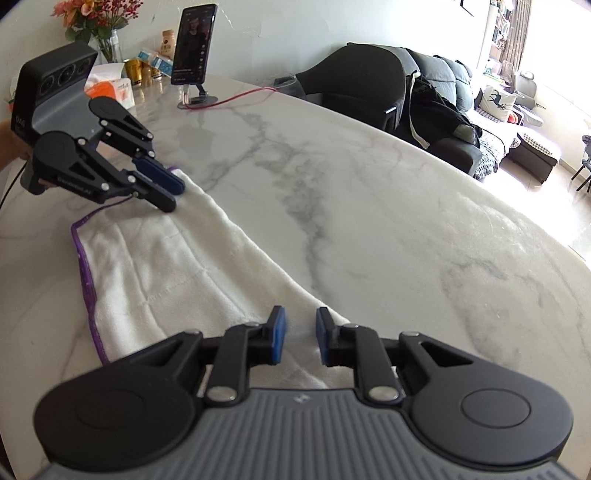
camera-nearest of point x=352, y=296 and point x=409, y=244: point x=352, y=296
farther from camera (point x=427, y=48 vs point x=94, y=235): point x=427, y=48
depth reading for point x=194, y=204: 24 cm
point x=358, y=410 z-depth: 5 cm
camera depth of point x=355, y=319: 18 cm
3D distance between point x=409, y=244 and point x=94, y=235: 29 cm
